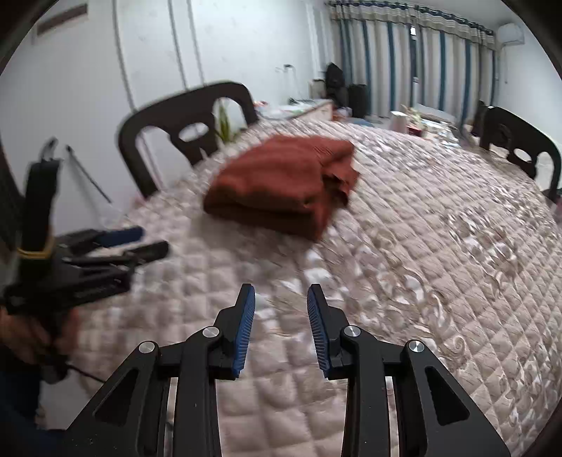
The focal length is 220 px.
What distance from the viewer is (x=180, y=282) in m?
0.21

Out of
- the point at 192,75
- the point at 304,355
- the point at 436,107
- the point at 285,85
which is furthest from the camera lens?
the point at 436,107

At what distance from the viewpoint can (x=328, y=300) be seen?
177mm

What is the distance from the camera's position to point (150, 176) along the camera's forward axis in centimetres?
39.5

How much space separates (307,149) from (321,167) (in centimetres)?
4.7

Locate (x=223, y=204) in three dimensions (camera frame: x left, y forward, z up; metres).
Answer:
(0.070, 0.262, 0.038)

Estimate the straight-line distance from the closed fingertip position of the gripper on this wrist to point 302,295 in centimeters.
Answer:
6.1

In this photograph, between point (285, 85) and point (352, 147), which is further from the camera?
point (285, 85)

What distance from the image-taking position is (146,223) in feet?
0.98

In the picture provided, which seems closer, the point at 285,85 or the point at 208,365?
the point at 208,365

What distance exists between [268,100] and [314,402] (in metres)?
2.49

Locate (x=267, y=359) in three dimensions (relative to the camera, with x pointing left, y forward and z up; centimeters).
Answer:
(0.9, 14.5, -9.4)

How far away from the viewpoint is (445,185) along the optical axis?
0.29 meters

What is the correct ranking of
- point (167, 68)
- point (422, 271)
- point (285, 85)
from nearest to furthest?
point (422, 271)
point (167, 68)
point (285, 85)

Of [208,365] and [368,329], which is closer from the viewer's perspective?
[208,365]

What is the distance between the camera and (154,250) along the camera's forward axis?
0.583 feet

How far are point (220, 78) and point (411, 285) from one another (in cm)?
195.5

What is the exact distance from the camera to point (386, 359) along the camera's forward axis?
0.06m

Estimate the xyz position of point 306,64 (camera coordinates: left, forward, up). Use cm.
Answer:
(-39.9, 240.9, 249.1)

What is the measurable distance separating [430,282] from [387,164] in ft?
0.83

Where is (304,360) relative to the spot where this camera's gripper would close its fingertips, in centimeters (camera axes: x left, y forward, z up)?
(-1.7, 1.2, -5.7)

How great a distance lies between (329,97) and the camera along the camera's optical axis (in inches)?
117.30

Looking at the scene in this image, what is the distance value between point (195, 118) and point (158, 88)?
1.08 m

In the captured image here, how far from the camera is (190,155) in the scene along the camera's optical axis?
1.583ft

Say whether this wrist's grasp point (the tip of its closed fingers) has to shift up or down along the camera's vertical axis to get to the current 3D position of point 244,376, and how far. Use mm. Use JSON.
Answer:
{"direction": "down", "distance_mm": 69}

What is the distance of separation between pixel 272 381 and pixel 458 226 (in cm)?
28.3

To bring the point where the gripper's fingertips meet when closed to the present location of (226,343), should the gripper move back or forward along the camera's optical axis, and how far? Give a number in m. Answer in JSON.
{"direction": "back", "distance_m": 0.057}
